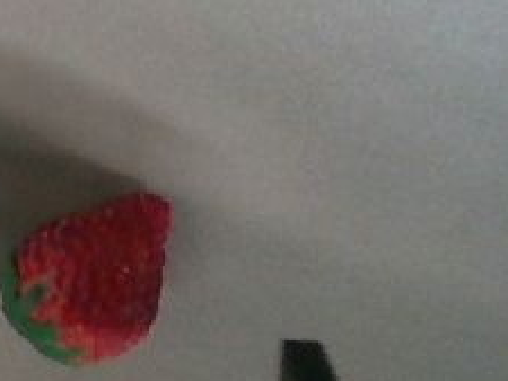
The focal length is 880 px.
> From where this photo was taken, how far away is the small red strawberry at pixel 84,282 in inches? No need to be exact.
approximately 7 inches
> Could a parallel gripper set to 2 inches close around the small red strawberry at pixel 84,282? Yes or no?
yes
